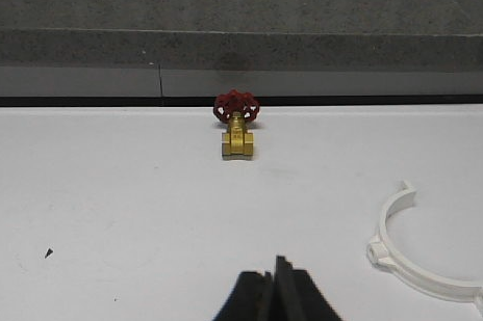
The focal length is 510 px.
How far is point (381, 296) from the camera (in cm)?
41.9
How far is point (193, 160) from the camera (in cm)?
54.0
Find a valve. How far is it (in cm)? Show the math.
Pixel: (234, 108)
Edge pixels: (236, 90), (236, 158)
Apparent size = 158 - 90 = 68 px
Actual size: about 7.3 cm
Depth = focal length * actual size / apparent size = 510 * 7.3 / 68 = 54.8 cm
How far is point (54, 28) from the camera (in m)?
0.538
